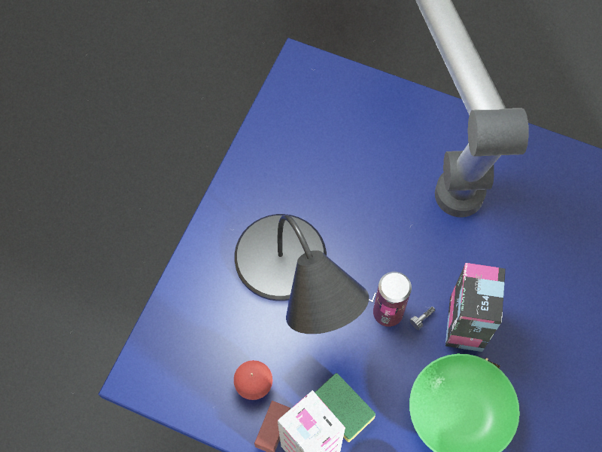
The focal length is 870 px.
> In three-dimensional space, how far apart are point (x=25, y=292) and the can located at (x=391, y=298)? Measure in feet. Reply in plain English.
Straight line: 3.8ft.
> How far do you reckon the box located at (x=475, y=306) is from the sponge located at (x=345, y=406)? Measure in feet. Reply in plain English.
Around 0.9ft, point to point.
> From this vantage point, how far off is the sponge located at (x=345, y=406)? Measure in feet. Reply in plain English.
4.7ft or so.
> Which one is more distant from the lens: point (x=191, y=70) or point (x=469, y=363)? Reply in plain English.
I think point (x=191, y=70).
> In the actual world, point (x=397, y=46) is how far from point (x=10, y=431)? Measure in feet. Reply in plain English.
Best guess: 4.8ft.
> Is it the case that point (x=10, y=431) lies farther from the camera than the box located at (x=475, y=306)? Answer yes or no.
Yes
